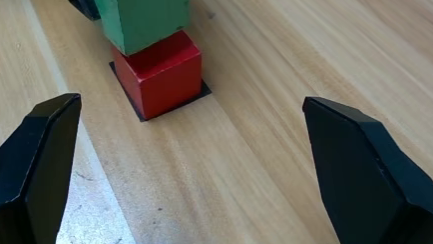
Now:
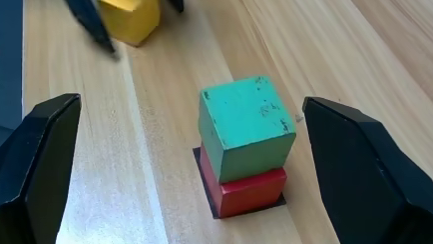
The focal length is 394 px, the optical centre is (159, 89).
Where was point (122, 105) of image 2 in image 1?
[27, 38]
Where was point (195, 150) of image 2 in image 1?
[111, 64]
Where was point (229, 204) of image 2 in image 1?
[151, 99]
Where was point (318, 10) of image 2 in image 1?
out of view
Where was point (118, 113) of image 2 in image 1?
[24, 46]
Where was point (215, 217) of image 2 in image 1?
[141, 120]
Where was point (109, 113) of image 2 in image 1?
[14, 48]
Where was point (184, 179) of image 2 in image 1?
[104, 93]
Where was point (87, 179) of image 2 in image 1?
out of view
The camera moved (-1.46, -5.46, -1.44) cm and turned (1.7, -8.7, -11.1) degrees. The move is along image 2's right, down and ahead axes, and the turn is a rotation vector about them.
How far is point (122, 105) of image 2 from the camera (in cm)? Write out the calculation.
Match in image 1: (27, 38)
Lens distortion: small
Corrected for the turn = (27, 38) rotated by (-1.7, 8.7, 11.1) degrees = (101, 34)
Disparity in y = 34 - 105 = -71 px
Pixels from centre = 34 - 89 = -55 px
Depth = (focal length * move down - pixels from centre * move ahead) / disparity = (394 * (-5.46) - (-55) * (-1.44)) / (-71) = (-2151.24 - 79.2) / (-71) = -2230.44 / (-71) = 31.4 cm
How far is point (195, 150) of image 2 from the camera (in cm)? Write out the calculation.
Match in image 1: (111, 64)
Lens distortion: small
Corrected for the turn = (111, 64) rotated by (-1.7, 8.7, 11.1) degrees = (175, 73)
Disparity in y = 73 - 150 = -77 px
Pixels from centre = 73 - 89 = -16 px
Depth = (focal length * move down - pixels from centre * move ahead) / disparity = (394 * (-5.46) - (-16) * (-1.44)) / (-77) = (-2151.24 - 23.04) / (-77) = -2174.28 / (-77) = 28.2 cm
